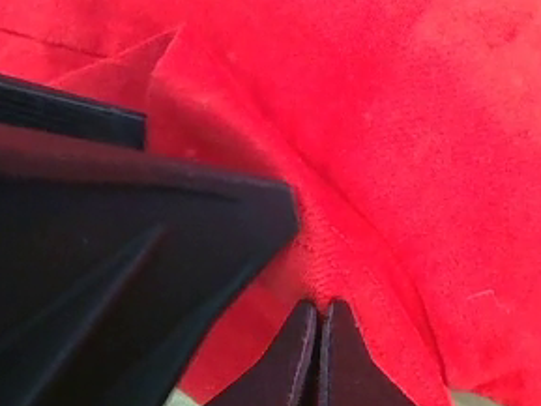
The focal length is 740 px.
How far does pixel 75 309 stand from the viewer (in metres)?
0.108

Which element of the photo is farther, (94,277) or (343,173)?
(343,173)

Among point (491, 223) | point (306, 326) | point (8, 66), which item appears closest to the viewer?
point (306, 326)

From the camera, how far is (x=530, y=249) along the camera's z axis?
193 millimetres

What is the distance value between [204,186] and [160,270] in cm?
1.5

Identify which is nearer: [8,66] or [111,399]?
[111,399]

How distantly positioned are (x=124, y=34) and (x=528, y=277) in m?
0.130

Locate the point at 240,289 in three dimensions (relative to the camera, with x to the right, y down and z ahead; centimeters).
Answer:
(-0.5, 1.6, 13.6)

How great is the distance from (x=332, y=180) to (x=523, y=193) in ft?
0.170

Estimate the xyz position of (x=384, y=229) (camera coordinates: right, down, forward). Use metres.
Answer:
(0.031, 0.007, 0.200)

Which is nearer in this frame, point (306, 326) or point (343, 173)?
point (306, 326)

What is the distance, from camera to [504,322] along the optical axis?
19.6 cm

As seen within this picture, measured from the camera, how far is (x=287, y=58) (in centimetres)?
20.2

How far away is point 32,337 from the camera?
104 millimetres

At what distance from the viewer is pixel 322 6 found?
0.198 metres

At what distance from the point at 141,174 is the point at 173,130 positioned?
2.21 inches

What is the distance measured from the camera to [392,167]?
7.80 inches

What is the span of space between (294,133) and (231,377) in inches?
2.80

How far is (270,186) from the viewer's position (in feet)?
0.441

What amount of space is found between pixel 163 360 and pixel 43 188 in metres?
0.039

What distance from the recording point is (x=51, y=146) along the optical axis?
9.7 cm

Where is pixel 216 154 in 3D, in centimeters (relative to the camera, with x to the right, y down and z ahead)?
(-1.1, -1.1, 16.3)

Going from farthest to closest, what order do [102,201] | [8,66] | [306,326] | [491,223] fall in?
[8,66]
[491,223]
[306,326]
[102,201]
